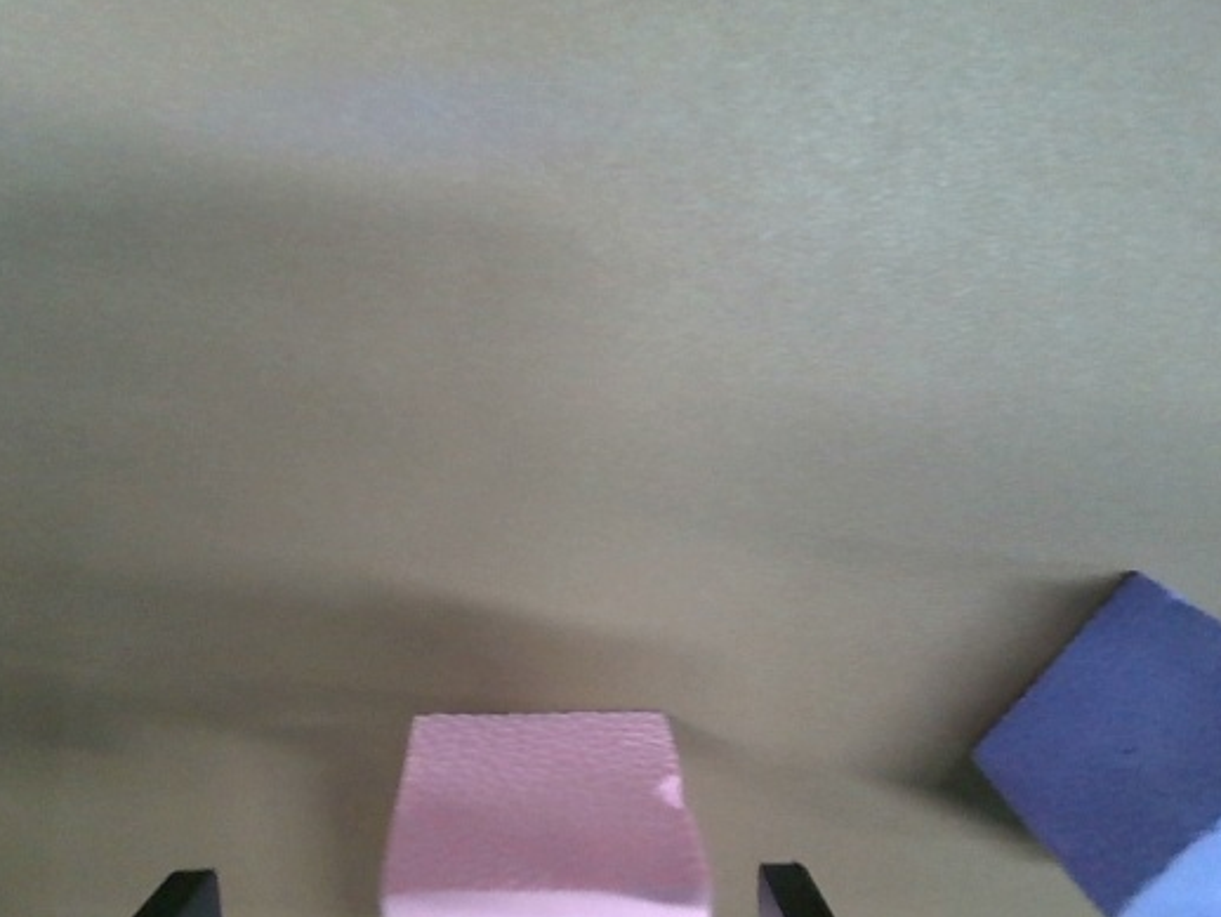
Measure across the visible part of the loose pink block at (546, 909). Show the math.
Real size ≈ 5.9 cm
Edge pixels: (383, 909), (710, 909)
Apparent size = 710 - 383 = 327 px
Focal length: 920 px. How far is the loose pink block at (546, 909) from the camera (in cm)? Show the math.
Distance = focal length * real size / apparent size = 920 * 5.9 / 327 = 16.6 cm
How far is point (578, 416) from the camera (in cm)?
18.9
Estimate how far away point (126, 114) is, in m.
0.166
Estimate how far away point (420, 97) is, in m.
0.167
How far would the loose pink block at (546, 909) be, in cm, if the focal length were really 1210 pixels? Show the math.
Distance = focal length * real size / apparent size = 1210 * 5.9 / 327 = 21.8 cm
